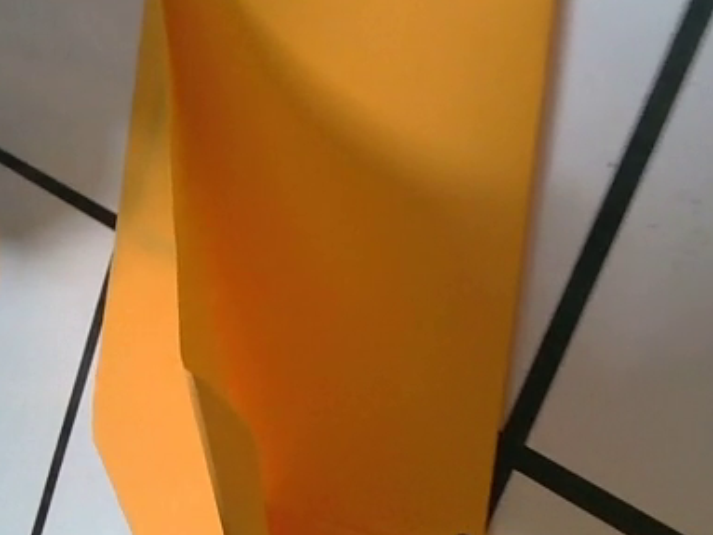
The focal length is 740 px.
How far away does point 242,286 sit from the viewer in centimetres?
13.8

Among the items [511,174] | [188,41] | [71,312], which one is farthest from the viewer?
[71,312]

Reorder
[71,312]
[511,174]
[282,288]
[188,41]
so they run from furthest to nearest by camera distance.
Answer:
[71,312]
[188,41]
[282,288]
[511,174]

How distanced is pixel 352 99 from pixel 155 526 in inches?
3.79

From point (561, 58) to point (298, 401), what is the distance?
69 mm

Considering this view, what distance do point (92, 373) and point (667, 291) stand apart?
0.125m

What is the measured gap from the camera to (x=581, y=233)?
0.106 meters

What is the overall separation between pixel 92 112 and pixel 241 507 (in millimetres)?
101

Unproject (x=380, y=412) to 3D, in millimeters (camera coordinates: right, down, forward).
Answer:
(4, 24, 119)

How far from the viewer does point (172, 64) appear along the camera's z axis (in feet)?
0.512

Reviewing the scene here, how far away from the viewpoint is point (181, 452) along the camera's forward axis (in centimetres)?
14.8

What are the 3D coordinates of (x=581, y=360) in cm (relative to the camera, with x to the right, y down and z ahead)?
(3.2, 1.3, 10.5)

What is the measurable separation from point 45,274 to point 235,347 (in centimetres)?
7.2

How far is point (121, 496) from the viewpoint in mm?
158

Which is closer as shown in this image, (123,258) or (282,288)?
(282,288)

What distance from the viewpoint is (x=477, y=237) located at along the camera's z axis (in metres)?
0.113

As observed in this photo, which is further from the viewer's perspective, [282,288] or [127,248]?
[127,248]

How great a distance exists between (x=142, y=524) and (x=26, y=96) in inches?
4.56

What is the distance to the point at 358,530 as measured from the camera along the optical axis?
0.119 metres

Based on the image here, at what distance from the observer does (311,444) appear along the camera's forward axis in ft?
0.413

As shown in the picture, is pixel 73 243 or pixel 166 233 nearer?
pixel 166 233

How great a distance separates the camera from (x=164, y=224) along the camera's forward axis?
15.6 centimetres

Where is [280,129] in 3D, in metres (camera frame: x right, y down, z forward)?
(-0.014, -0.025, 0.136)
